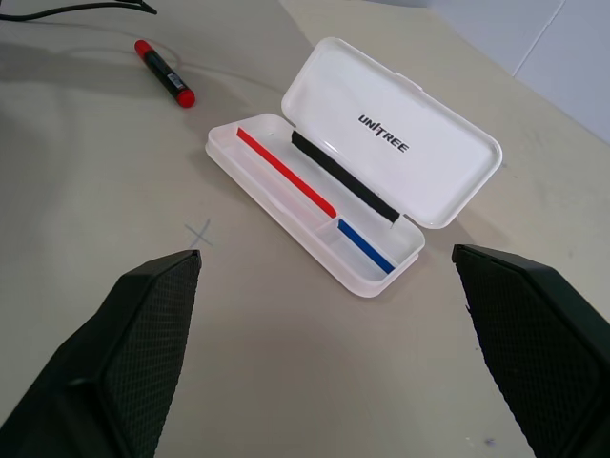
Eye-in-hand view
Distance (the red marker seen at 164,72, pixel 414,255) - 0.30 m
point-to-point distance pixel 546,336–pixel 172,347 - 0.07 m
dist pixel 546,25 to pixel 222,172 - 0.77 m
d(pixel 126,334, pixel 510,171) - 0.54 m
